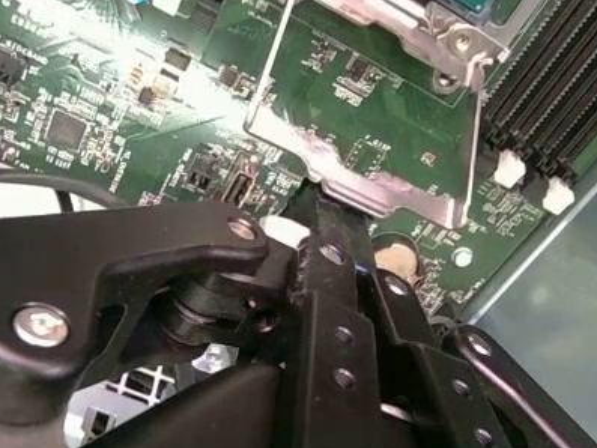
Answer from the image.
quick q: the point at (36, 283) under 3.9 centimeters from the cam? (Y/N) N
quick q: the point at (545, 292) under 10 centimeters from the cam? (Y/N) N
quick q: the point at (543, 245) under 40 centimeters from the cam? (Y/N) Y
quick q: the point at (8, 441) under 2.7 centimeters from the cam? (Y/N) N
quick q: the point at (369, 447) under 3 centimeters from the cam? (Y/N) N
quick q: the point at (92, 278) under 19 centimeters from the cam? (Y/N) Y
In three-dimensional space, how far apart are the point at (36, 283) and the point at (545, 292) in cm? It's about 17.8 centimeters.
